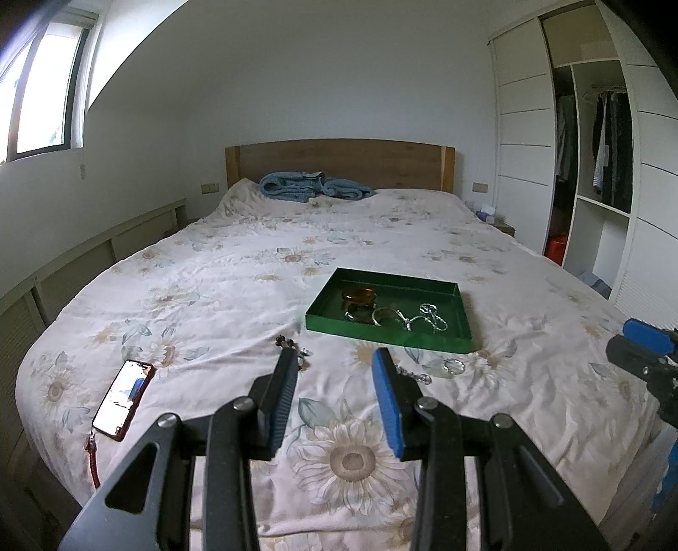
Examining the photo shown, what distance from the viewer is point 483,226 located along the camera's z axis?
1.232 metres

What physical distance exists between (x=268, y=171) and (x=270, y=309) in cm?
164.8

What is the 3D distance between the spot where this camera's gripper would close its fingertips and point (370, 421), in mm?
218

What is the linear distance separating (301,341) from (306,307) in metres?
0.106

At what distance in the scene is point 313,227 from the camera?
114.8 cm

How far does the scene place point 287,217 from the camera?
136.9 centimetres

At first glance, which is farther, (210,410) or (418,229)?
(418,229)

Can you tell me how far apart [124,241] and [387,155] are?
1.951 m

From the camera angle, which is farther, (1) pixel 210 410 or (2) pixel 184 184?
(2) pixel 184 184

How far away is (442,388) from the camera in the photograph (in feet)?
1.104

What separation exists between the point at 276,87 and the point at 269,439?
2.279 meters

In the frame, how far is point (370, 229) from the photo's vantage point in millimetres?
1114

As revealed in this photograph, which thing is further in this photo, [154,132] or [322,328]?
[154,132]

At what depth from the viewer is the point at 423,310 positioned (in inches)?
20.65

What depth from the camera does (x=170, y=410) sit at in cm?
28.9

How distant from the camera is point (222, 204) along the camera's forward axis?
1491 millimetres

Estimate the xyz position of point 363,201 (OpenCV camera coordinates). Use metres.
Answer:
(0.173, -0.527, 1.585)

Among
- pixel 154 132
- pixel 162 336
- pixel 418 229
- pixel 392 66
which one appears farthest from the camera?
pixel 392 66

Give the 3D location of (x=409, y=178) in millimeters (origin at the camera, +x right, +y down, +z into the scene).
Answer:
(576, -830, 1854)

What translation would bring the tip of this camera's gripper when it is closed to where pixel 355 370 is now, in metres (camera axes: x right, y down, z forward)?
(0.030, 0.093, 0.249)

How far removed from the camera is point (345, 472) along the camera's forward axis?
230 mm

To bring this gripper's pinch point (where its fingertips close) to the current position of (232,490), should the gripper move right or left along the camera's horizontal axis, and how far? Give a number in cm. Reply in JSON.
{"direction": "left", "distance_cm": 2.4}

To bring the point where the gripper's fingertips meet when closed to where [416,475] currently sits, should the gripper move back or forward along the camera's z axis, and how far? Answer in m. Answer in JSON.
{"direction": "forward", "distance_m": 0.088}

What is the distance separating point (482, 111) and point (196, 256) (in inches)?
95.02

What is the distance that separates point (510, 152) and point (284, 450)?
2.444 m

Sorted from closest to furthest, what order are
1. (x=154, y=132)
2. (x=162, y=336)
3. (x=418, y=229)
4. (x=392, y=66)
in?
(x=162, y=336) < (x=418, y=229) < (x=154, y=132) < (x=392, y=66)

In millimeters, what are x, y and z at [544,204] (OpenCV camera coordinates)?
(1484, -579, 1348)
